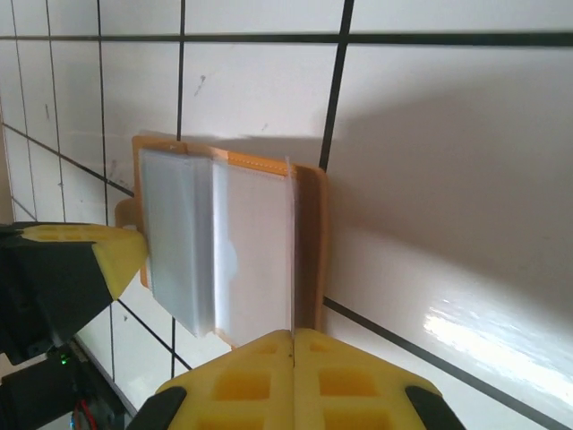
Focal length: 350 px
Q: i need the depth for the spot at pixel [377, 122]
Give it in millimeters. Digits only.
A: 120
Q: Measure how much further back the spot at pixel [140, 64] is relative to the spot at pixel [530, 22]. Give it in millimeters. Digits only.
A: 124
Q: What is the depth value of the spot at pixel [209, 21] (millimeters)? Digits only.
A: 167
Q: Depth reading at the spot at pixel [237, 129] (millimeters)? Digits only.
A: 166
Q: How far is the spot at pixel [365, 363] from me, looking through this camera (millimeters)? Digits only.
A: 71
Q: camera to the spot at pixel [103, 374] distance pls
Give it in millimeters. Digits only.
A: 360
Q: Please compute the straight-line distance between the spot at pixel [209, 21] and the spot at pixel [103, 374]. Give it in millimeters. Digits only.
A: 353
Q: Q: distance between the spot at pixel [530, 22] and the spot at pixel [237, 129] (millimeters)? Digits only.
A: 115
